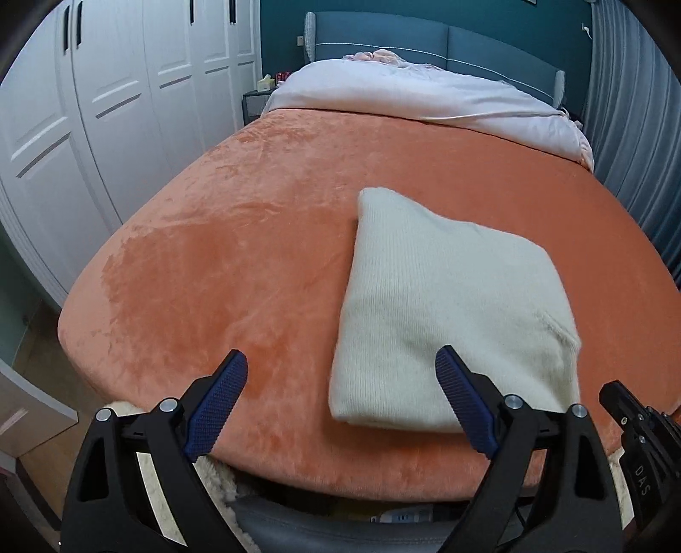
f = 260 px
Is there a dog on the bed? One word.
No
Tell me the distance from the viewpoint to the pale pinkish duvet at (404,94).
813 mm
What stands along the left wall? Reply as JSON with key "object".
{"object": "white wardrobe"}
What is the distance between the camera and the spot at pixel (133,331)?
239 mm
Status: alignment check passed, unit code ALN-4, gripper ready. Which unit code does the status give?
The unit code is ALN-4.
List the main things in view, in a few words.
Bed, folded cream knitwear, wardrobe, headboard, curtain, gripper
